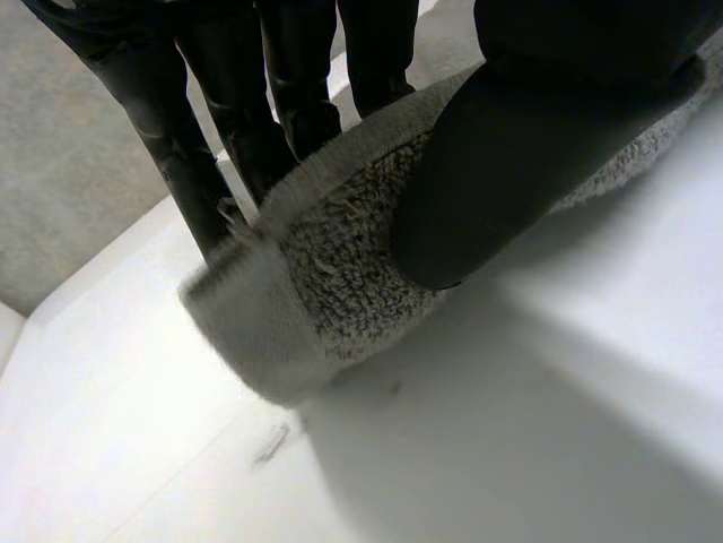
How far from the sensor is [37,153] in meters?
0.57

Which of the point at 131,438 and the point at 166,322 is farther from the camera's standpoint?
the point at 166,322

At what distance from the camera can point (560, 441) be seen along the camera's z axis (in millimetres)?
118

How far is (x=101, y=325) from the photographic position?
39.0cm

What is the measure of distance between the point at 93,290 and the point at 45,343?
0.07 metres

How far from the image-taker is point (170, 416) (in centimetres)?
22.7

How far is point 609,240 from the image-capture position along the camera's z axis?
0.15m

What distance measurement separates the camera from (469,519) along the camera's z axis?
11.6 centimetres

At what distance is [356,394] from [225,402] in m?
0.08

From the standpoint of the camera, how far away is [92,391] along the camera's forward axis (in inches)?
11.86

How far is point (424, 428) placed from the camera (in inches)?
5.55

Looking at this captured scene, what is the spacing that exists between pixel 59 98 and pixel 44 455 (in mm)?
481

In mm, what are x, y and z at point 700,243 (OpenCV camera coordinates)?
(107, -10, 139)

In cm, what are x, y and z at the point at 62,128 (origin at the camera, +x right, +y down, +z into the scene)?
(-39.1, -19.1, 57.2)

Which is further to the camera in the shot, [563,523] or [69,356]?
[69,356]

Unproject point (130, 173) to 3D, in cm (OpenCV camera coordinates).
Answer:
(-32.8, -14.4, 62.4)

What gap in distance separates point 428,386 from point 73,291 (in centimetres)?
55.3

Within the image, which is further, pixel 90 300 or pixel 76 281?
pixel 76 281

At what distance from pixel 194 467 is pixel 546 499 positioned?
0.14 m

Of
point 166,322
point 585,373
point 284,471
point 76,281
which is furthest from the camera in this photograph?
point 76,281

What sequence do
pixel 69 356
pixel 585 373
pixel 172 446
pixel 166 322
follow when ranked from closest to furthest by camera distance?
pixel 585 373, pixel 172 446, pixel 166 322, pixel 69 356

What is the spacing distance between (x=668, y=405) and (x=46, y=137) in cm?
69.9

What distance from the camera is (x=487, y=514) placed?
0.376 feet
